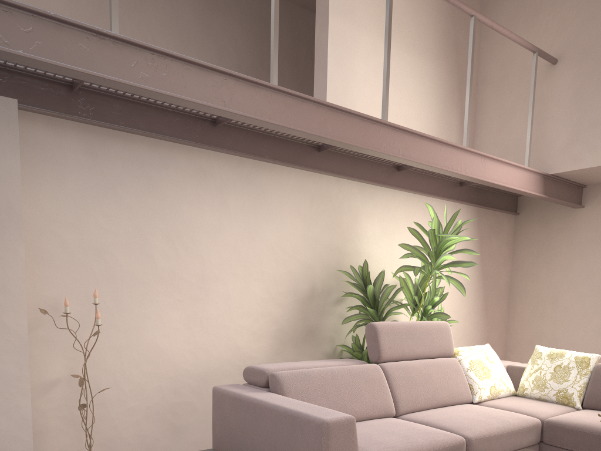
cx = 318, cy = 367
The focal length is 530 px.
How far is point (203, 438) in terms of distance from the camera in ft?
12.2

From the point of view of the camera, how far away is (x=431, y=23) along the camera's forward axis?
4749 mm

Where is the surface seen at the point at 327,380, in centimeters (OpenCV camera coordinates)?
(5, 7, 299)

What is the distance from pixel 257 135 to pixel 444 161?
135cm

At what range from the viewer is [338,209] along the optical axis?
422 cm

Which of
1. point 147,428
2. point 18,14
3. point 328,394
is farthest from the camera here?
point 147,428

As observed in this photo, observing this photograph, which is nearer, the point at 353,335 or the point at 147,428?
the point at 147,428

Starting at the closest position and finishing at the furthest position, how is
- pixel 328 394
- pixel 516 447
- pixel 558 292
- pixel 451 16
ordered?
pixel 328 394 → pixel 516 447 → pixel 451 16 → pixel 558 292

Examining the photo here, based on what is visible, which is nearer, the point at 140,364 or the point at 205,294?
the point at 140,364

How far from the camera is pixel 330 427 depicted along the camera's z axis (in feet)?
7.29

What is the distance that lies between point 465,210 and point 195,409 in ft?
10.9

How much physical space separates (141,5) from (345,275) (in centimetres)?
316

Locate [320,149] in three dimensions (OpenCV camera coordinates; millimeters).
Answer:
(17, -1636, 3990)

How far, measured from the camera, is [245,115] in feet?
9.20

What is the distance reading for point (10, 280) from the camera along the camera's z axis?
106 inches

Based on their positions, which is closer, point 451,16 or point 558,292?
point 451,16

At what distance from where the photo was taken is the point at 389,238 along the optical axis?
4604mm

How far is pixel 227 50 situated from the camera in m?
5.39

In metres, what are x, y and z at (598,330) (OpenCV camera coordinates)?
(2.71, -0.36, 5.16)

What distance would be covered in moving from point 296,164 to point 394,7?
181cm

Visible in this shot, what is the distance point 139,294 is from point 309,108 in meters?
1.50

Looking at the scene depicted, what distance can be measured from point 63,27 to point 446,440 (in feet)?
8.46

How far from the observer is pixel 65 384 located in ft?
10.2
